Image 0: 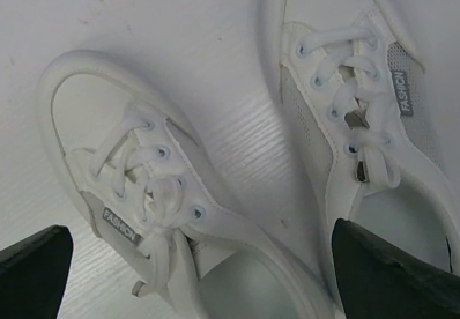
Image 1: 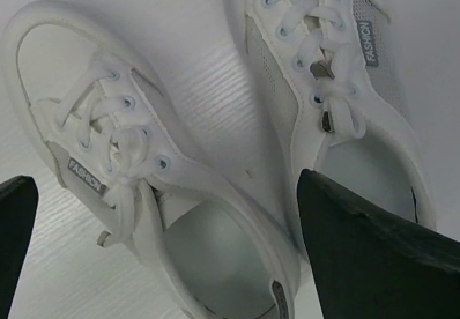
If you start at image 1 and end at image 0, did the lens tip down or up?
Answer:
up
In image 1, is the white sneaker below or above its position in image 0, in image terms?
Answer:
above
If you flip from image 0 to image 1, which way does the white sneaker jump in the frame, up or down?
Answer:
up
